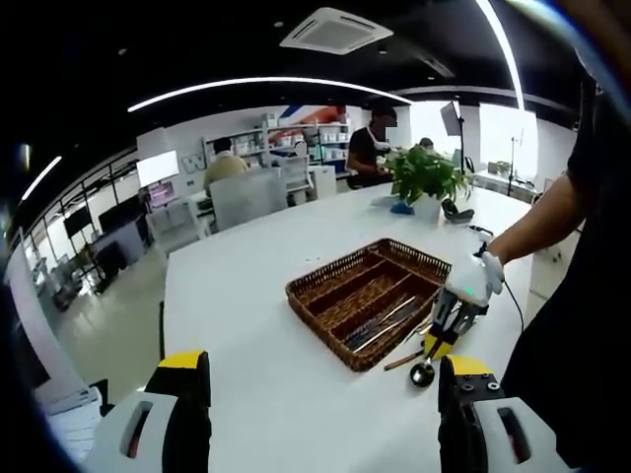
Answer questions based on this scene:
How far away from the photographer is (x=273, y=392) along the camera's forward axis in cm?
28.1

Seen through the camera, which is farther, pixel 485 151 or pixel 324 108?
pixel 324 108

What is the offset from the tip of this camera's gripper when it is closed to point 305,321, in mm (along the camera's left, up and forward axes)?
(45, -87, 298)

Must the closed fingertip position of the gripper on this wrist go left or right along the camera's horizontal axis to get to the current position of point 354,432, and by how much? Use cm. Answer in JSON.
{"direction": "right", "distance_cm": 4.1}

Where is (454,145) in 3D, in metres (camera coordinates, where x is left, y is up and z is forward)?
(-3.023, 2.663, 3.793)

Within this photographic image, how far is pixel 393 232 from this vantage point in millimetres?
773

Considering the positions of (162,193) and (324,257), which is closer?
(324,257)

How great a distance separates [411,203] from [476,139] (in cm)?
491.6

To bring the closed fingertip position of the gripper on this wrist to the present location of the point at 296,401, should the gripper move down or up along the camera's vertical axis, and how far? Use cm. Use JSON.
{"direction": "down", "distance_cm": 17.8}

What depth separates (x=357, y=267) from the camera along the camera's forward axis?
0.572 meters

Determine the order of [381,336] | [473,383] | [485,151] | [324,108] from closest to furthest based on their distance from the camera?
1. [473,383]
2. [381,336]
3. [485,151]
4. [324,108]

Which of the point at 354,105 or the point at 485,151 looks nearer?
the point at 485,151

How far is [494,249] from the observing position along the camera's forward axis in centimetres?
27.9

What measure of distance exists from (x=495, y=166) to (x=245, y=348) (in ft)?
15.175

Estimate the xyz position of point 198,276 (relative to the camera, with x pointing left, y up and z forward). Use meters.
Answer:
(0.450, -0.069, 0.626)

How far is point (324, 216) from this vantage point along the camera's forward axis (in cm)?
98.8

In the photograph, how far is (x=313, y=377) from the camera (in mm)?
308

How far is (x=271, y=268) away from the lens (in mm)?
629

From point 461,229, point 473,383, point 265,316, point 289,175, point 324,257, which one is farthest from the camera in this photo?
point 289,175

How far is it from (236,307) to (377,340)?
346mm

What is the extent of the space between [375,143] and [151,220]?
208.8 cm

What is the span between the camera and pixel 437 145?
4152 millimetres

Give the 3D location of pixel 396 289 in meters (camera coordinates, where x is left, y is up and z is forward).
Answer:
(-0.154, -0.073, 0.442)

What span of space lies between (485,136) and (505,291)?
17.192 ft

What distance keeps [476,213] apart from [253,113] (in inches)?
186.61

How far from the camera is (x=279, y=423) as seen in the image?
0.234m

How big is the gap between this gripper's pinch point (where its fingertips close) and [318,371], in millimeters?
245
